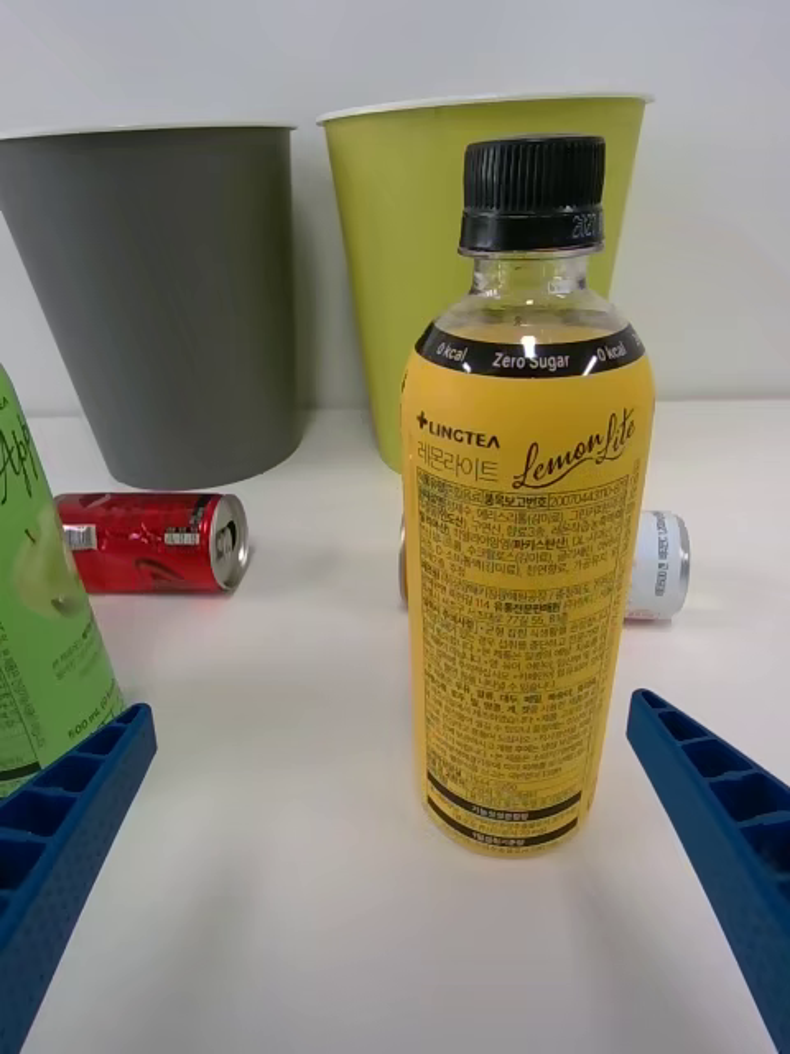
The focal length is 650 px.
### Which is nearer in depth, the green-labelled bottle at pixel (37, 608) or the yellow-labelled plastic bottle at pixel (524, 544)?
yellow-labelled plastic bottle

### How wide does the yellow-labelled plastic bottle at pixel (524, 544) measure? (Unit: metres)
0.059

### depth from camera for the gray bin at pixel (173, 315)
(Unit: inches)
16.0

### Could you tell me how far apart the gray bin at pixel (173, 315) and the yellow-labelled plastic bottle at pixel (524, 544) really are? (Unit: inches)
13.3

